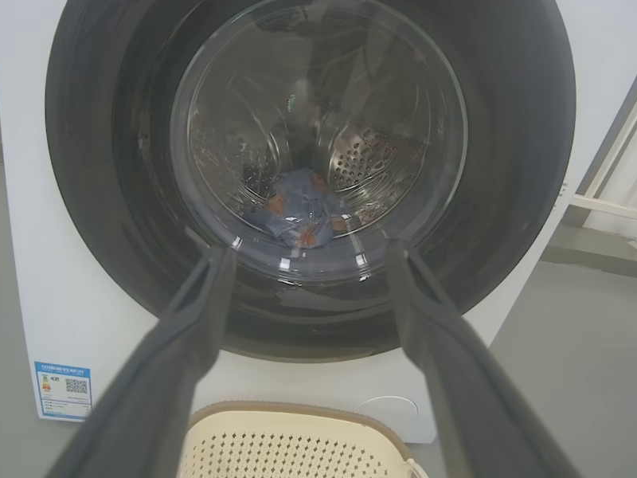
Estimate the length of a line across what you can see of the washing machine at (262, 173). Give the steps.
Actual span ≈ 60.5 cm
Endpoints: (5, 173), (584, 173)
Span in the image = 584 − 5 = 579 px
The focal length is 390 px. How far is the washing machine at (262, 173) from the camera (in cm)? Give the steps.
Depth = focal length × actual span ÷ span in the image = 390 × 60.5 ÷ 579 = 40.8 cm
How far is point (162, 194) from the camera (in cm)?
38.5
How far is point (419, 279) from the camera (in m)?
0.086
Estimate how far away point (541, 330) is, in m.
1.047
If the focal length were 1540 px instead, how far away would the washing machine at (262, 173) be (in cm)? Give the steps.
Depth = focal length × actual span ÷ span in the image = 1540 × 60.5 ÷ 579 = 160.9 cm
